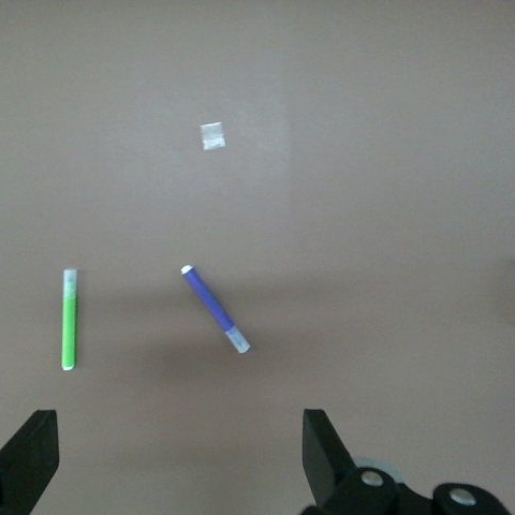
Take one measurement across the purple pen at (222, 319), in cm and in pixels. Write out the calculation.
Physical span ~ 13.5 cm
Edges: (184, 266), (246, 351)
Span in the image = sqrt((246 - 184)**2 + (351 - 266)**2) = 105 px
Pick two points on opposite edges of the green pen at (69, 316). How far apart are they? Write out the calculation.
Physical span ~ 13.1 cm
Edges: (68, 369), (70, 269)
Span in the image = sqrt((70 - 68)**2 + (369 - 269)**2) = 100 px
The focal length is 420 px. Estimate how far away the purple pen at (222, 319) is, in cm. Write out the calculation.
Distance from the camera = focal length * physical span / span in the image = 420 * 13.5 / 105 = 54.0 cm
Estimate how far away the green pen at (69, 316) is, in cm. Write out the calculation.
Distance from the camera = focal length * physical span / span in the image = 420 * 13.1 / 100 = 55.0 cm
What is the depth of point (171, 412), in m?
0.553
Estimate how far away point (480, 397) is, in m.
0.540
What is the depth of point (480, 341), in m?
0.531
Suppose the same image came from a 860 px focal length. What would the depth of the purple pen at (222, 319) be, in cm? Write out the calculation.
Distance from the camera = focal length * physical span / span in the image = 860 * 13.5 / 105 = 110.6 cm
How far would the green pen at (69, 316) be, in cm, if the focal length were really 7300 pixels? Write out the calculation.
Distance from the camera = focal length * physical span / span in the image = 7300 * 13.1 / 100 = 956.3 cm
